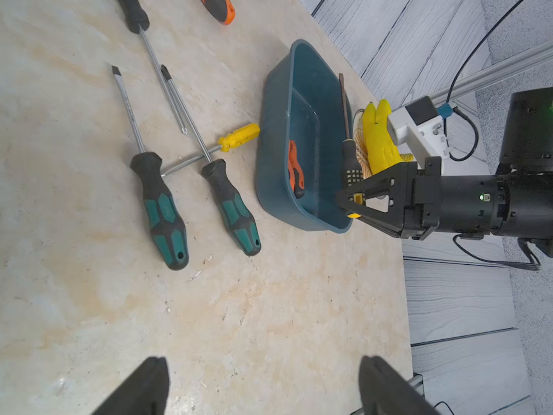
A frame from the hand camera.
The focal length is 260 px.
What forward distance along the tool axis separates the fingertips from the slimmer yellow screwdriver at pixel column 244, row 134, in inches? Roughly 10.6 in ahead of the tips.
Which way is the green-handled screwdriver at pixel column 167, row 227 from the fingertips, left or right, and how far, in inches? 3.0 in to the left or so.
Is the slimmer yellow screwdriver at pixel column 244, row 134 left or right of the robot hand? The answer is left.
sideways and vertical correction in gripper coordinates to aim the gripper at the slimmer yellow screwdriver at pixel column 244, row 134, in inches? It's 0.6 in to the left and 1.1 in up in the gripper's frame.
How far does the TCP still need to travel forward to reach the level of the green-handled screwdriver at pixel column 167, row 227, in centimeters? About 13.1 cm.
